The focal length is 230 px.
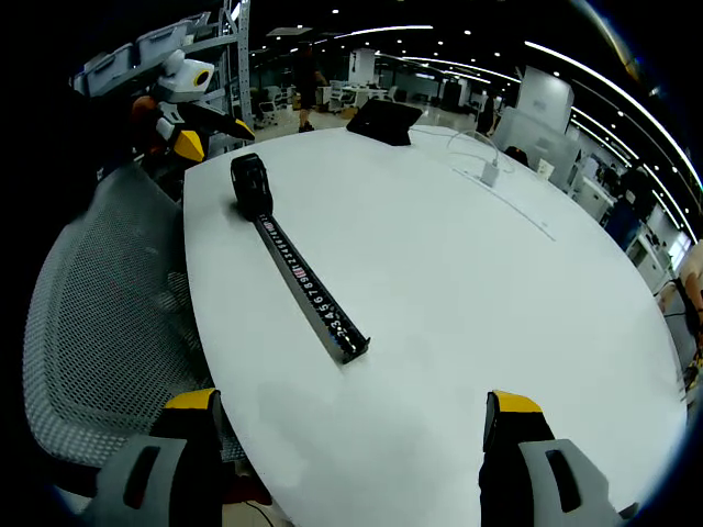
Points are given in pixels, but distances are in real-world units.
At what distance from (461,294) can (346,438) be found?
0.183 meters

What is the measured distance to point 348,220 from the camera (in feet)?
0.986

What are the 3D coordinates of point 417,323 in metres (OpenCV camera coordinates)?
(0.061, 0.042, 0.211)

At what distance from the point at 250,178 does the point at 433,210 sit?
0.271m

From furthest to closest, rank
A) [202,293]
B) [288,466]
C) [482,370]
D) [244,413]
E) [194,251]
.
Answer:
[194,251] > [202,293] > [482,370] > [244,413] > [288,466]

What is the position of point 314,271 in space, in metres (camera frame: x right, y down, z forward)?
(-0.041, -0.007, 0.243)

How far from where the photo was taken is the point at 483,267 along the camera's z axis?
26.1 cm

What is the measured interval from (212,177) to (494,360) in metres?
0.594

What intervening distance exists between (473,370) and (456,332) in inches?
1.65

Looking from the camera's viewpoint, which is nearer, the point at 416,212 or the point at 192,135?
the point at 192,135

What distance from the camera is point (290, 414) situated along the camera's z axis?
15.3 centimetres

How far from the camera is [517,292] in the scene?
0.783 ft

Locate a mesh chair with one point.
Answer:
[100,331]

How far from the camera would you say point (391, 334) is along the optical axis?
203mm

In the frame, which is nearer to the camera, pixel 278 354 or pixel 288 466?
pixel 288 466

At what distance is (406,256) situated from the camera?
0.865ft

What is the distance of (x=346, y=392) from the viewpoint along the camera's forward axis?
0.168m

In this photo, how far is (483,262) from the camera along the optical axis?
0.873 feet
